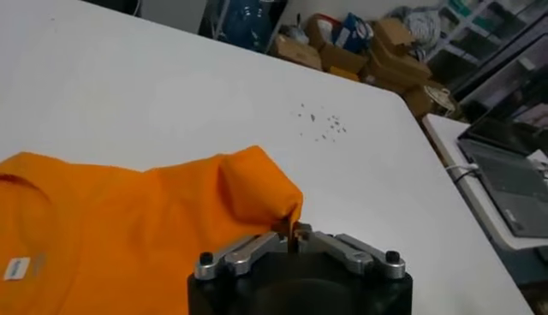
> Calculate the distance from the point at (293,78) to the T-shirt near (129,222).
about 40.3 centimetres
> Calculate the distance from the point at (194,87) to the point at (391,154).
about 39.3 centimetres
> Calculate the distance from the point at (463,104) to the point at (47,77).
about 290.9 centimetres
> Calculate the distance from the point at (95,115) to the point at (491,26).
about 287.6 centimetres
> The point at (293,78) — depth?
about 55.6 centimetres
